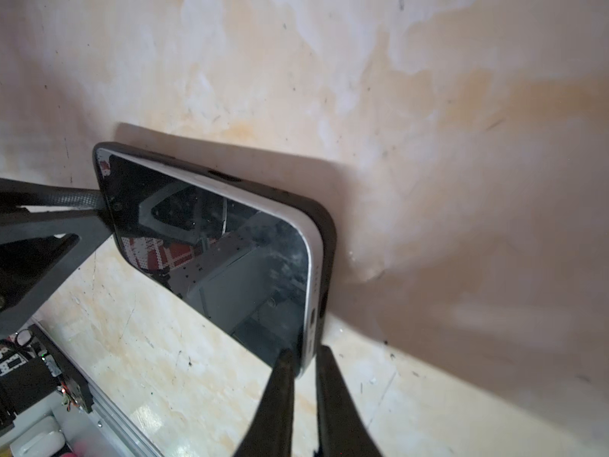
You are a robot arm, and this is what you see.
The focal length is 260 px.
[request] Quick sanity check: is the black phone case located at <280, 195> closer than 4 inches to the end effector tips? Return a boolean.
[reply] true
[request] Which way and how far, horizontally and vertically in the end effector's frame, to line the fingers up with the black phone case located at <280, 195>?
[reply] left by 0.3 inches and up by 2.1 inches
